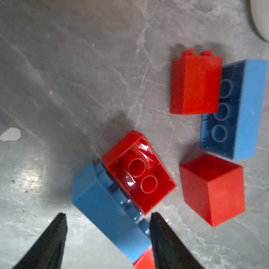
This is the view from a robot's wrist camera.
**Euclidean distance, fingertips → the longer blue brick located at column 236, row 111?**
11.0 cm

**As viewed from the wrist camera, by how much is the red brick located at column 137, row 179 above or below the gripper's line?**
up 1.3 cm

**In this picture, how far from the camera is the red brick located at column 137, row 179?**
10.7 cm

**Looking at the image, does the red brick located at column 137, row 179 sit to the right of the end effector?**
yes

